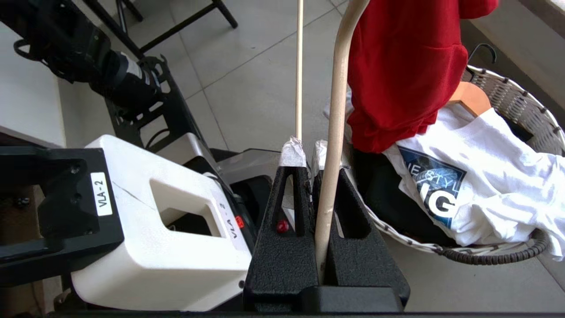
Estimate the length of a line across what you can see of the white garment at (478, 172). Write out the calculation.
Real span ≈ 23.9 cm
Endpoints: (467, 244), (488, 110)
Span in pixels = √((488 − 467)² + (244 − 110)²) = 136 px
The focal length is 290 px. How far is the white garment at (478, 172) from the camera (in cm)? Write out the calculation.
Distance = focal length × real span / span in pixels = 290 × 23.9 / 136 = 51.0 cm
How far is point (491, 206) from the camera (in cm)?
44.1
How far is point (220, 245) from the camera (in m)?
0.37
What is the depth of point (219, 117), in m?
1.12
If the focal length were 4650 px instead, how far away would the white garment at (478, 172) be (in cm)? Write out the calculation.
Distance = focal length × real span / span in pixels = 4650 × 23.9 / 136 = 817.2 cm
